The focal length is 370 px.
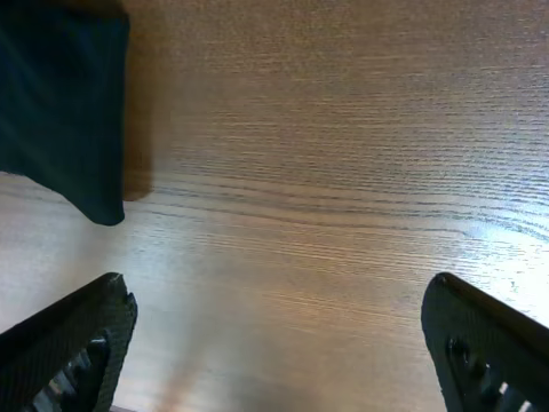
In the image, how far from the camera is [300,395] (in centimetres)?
35.0

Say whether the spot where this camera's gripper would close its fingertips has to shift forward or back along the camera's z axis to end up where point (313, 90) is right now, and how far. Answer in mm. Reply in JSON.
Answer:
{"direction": "forward", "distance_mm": 115}

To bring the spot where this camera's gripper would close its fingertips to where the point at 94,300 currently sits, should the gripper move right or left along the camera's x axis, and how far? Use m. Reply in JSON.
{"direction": "left", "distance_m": 0.042}

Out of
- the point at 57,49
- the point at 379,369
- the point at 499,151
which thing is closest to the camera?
the point at 499,151

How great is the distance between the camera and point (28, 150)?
26.4cm

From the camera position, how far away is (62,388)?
0.080 m

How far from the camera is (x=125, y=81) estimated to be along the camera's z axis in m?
0.241

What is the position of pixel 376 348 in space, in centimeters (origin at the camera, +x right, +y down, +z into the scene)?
(8.1, 11.2, 29.2)

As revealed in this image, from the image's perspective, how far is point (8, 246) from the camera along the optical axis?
36.8 centimetres

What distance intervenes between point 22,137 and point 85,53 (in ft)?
0.278

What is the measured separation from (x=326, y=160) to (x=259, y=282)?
11.8cm

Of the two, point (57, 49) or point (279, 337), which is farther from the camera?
point (279, 337)

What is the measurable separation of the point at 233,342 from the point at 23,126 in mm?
241

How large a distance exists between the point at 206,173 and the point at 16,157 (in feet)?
0.477

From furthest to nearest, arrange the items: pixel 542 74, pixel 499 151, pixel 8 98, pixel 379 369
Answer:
1. pixel 379 369
2. pixel 8 98
3. pixel 499 151
4. pixel 542 74

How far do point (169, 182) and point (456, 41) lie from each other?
0.654ft

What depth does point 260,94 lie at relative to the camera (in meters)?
0.220

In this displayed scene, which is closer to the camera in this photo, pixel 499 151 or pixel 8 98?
pixel 499 151

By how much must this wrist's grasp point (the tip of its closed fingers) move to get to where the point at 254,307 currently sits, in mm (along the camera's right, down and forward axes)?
(-17, 50, 214)

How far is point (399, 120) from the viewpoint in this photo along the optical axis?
204 millimetres

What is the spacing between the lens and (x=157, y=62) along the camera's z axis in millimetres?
228

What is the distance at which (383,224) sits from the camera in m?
0.238

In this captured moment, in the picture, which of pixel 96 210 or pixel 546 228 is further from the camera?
pixel 96 210

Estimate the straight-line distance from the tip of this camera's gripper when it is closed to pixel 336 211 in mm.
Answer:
157

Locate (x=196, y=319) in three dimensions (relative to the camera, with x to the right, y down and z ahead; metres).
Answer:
(-0.071, 0.104, 0.338)

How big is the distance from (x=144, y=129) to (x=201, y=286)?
137 mm

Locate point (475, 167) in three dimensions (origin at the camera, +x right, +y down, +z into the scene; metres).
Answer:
(0.112, -0.021, 0.205)
